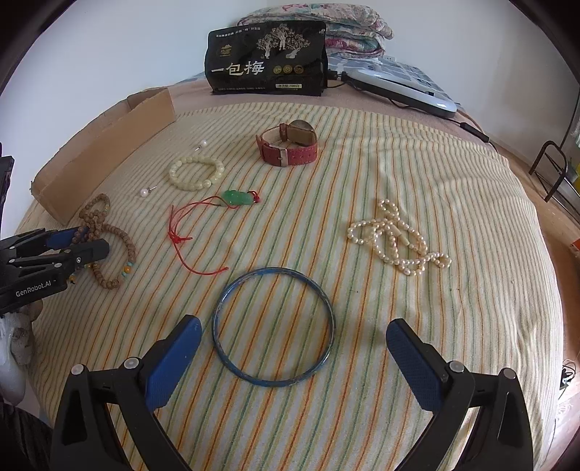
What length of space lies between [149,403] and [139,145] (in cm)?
33.7

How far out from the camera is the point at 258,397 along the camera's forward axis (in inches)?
3.79

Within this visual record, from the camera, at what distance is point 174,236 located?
0.493ft

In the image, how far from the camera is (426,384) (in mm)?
61

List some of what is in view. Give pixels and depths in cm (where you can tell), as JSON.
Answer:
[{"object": "black bag", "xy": [266, 63], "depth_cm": 28.7}, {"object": "cream bead bracelet", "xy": [197, 173]}, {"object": "pearl necklace", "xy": [395, 237]}, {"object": "blue bangle", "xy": [273, 329]}, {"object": "red-strapped watch", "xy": [290, 147]}]

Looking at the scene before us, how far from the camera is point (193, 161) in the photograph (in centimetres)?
20.4

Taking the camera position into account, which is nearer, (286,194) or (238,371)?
(238,371)

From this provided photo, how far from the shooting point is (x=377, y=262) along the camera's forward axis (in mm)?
137

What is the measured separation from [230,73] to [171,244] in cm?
36.7

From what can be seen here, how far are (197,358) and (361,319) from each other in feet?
0.314

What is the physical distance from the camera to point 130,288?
130 mm

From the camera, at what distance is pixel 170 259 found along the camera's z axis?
0.467 feet

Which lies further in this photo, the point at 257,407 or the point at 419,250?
the point at 419,250

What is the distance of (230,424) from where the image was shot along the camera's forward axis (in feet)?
0.287

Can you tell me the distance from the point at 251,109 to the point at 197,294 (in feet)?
0.907

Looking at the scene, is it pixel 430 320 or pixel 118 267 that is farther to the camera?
pixel 118 267

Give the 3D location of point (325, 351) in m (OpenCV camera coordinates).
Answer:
(0.018, 0.052, 0.108)

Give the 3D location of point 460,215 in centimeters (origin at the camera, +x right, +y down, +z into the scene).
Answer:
(15.1, -3.3, 15.7)
